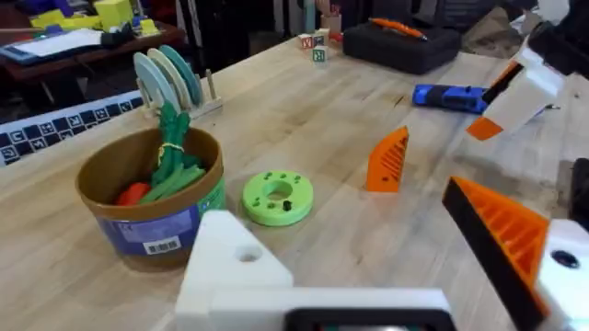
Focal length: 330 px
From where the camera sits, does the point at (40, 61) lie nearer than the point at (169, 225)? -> no
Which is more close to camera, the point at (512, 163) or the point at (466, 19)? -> point at (512, 163)
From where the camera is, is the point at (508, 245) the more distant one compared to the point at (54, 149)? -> no
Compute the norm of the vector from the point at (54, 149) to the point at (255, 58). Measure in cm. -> 50.7
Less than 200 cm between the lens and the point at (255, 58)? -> yes
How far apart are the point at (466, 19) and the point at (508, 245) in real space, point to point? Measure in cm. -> 181.9
